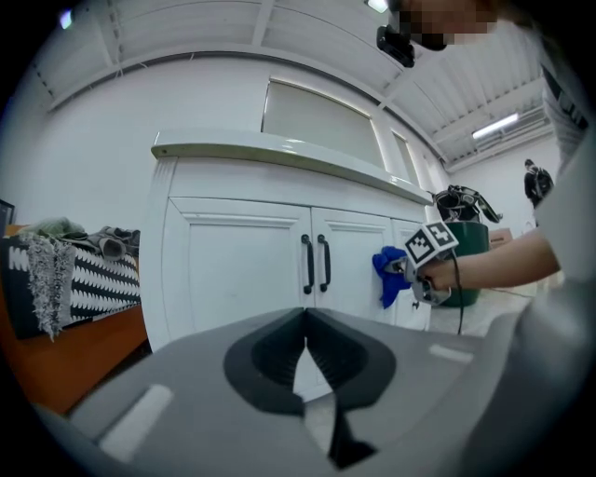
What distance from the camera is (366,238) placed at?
36.3cm

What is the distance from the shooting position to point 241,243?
0.25m

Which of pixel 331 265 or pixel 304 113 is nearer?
pixel 331 265

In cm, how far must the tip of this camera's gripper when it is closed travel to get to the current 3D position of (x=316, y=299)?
19.1

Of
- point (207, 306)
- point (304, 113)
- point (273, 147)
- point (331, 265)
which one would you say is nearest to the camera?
point (207, 306)

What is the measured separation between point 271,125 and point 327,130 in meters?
0.59

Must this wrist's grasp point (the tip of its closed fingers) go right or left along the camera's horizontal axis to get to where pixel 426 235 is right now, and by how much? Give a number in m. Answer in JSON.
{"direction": "right", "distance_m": 0.222}

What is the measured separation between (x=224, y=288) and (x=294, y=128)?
1414 mm

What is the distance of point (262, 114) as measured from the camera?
83.1cm

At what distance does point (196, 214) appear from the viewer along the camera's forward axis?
218mm

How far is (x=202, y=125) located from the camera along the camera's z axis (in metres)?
0.66

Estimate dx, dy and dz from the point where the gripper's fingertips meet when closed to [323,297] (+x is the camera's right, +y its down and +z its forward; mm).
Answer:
(43, 78, 180)

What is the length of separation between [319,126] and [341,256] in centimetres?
149.4

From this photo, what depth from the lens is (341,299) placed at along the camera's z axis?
0.30 m

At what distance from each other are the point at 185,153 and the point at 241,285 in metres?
0.28

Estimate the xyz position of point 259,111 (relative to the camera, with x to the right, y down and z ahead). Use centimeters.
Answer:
(-31.0, -95.9, 82.6)

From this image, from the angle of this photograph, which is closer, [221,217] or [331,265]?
[221,217]

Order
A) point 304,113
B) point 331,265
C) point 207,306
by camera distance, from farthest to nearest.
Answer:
point 304,113 → point 331,265 → point 207,306

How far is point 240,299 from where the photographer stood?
0.756 ft

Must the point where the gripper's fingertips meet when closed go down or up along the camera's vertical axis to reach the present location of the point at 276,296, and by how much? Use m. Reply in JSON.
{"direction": "down", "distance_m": 0.060}

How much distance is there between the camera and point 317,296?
0.28 metres

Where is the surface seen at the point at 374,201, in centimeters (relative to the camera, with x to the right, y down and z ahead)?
(23.1, -11.2, 39.8)

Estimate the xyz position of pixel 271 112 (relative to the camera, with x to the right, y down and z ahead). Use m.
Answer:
(-0.272, -1.183, 1.045)

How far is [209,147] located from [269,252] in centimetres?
23.6

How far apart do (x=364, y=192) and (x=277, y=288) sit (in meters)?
0.35

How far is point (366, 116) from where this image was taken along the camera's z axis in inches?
64.18
